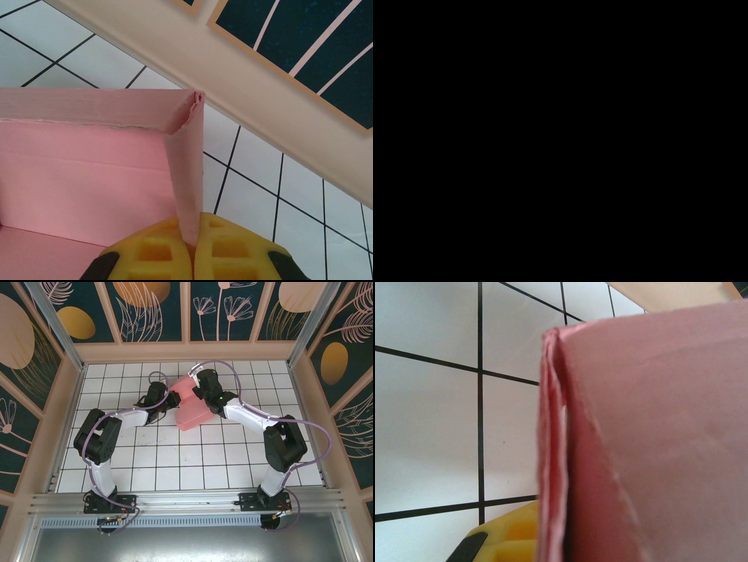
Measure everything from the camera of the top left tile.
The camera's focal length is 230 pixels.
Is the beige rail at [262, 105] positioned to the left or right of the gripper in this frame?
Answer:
Right.
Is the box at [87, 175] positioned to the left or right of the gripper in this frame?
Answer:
Left.
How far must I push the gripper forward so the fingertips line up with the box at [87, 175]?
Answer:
4.7 centimeters.
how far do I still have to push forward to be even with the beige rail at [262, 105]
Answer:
33.5 centimeters.
